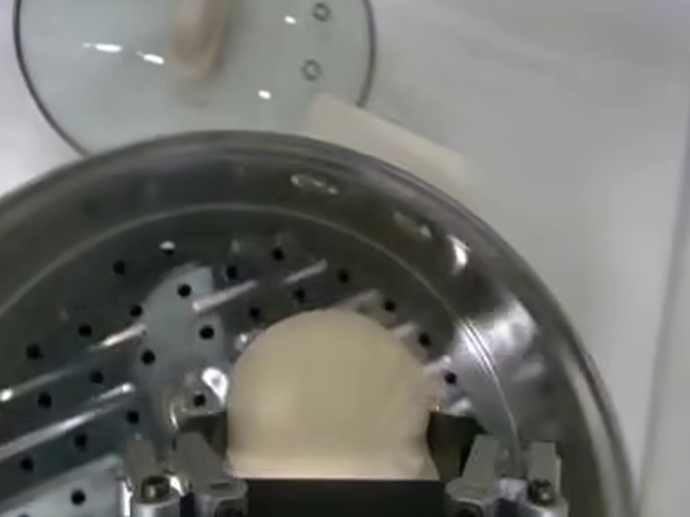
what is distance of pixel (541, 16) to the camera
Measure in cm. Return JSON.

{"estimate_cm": 54.6}

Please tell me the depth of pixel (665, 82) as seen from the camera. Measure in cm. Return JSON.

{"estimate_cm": 55.9}

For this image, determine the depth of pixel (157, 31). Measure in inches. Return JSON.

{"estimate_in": 18.4}

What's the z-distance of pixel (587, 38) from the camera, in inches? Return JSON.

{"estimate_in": 21.7}

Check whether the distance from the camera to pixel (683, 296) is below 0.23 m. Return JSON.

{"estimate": false}

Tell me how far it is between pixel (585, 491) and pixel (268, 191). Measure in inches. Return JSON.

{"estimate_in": 7.2}

